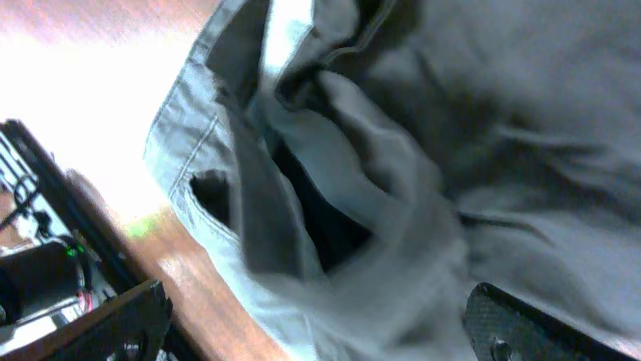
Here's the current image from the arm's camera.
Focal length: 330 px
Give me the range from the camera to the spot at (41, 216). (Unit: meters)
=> About 0.361 m
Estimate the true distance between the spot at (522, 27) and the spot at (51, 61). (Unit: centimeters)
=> About 42.9 cm
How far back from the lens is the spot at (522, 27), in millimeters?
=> About 166 mm
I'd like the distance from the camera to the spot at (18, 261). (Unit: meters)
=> About 0.300 m
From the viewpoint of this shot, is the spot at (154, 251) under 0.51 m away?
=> Yes
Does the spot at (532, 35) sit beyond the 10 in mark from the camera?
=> No
